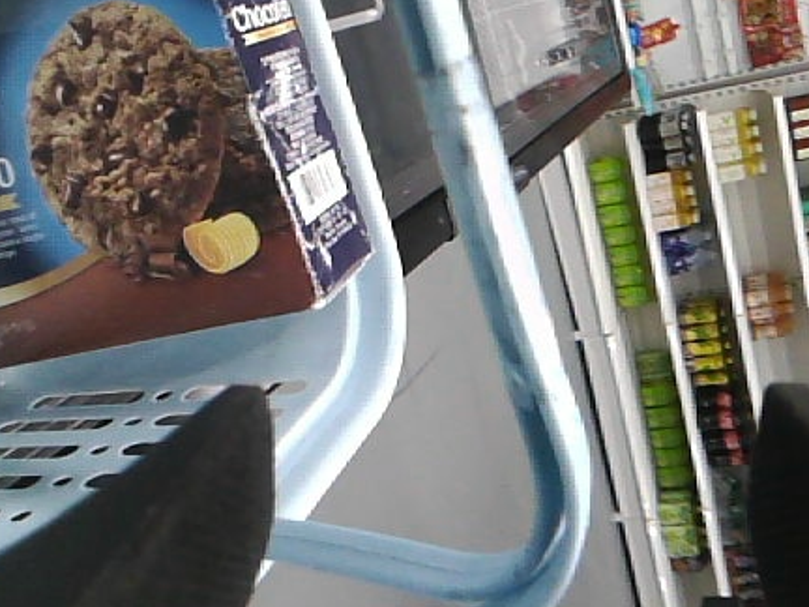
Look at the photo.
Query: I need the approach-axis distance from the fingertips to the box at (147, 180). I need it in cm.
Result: Roughly 16.3 centimetres.
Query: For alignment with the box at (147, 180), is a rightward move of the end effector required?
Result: No.
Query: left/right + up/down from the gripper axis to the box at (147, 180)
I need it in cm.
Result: Left by 11.0 centimetres, down by 2.1 centimetres.
